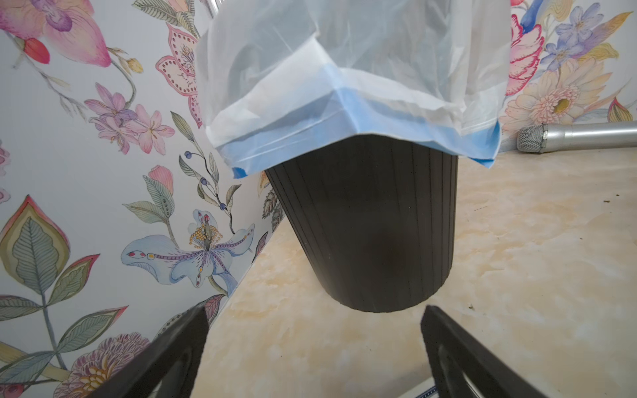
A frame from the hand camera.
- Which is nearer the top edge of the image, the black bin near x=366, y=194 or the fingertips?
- the black bin near x=366, y=194
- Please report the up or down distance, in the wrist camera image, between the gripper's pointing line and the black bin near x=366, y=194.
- 0.5 in up
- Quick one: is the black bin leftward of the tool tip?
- no
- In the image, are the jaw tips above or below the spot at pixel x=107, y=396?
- above
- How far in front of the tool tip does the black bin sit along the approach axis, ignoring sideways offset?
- approx. 3.3 in
